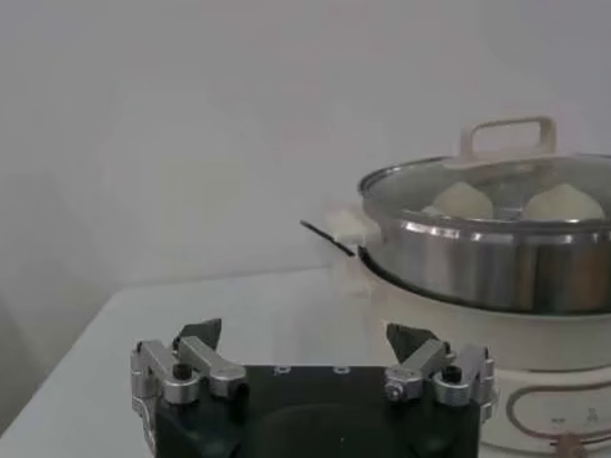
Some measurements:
The scene depth at the point at <100, 42> is 61 cm.
In the real scene, the point at <510, 142> and the point at <71, 254> are separated by 80 cm, point to point.
The Euclidean distance from the point at <100, 42> to the point at <47, 200> measures 28 cm.
The point at <510, 142> has a depth from the camera of 72 cm.
